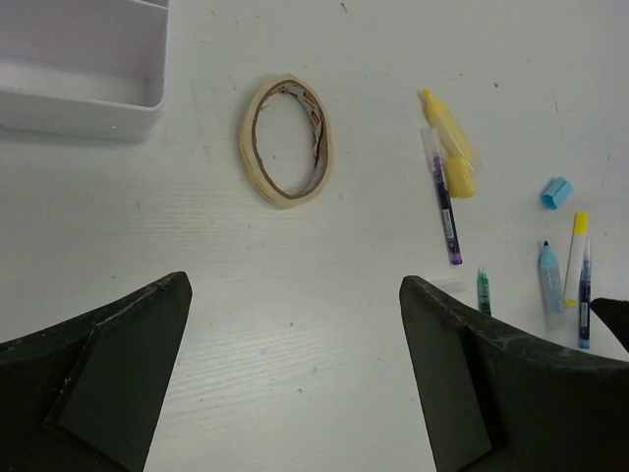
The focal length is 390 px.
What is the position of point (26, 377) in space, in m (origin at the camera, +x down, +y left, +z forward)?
(0.024, 0.048, 0.066)

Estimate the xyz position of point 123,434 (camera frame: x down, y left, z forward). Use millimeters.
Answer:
(51, 48, 100)

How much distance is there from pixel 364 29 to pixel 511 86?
8.20 inches

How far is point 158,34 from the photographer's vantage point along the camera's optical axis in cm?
21.9

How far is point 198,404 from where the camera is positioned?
0.284 metres

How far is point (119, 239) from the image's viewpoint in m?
0.267

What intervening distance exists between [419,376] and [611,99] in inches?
24.68

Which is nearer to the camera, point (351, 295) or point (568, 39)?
point (351, 295)

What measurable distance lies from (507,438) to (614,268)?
59.8cm

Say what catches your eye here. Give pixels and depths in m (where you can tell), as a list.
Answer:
- tan ring (287,141)
- yellow highlighter (452,130): 0.390 m
- purple pen (445,202): 0.389 m
- green pen (483,290): 0.410 m
- white tray (79,98)

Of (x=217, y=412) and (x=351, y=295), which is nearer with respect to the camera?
(x=217, y=412)

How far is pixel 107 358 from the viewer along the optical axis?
0.091 metres

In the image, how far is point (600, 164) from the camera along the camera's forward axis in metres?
0.525

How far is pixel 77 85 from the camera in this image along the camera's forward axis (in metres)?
0.257

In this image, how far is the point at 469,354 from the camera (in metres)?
0.086

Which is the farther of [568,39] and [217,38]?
[568,39]

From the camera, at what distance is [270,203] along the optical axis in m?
0.313

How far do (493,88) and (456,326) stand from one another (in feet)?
1.428
